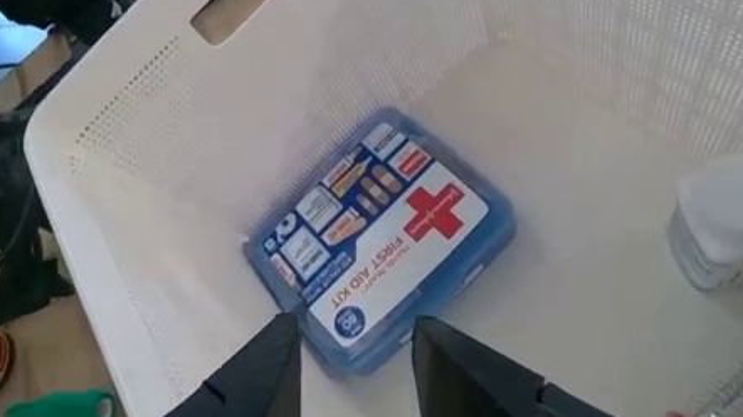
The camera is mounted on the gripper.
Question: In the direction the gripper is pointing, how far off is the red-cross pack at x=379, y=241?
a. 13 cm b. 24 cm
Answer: b. 24 cm

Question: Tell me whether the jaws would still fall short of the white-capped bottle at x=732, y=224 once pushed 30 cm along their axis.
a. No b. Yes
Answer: a. No

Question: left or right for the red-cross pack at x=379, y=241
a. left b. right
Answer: b. right

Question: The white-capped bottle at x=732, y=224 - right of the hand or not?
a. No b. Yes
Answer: b. Yes

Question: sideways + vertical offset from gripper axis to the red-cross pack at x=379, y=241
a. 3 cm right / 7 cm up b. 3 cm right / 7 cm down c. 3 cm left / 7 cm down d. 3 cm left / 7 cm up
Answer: b. 3 cm right / 7 cm down

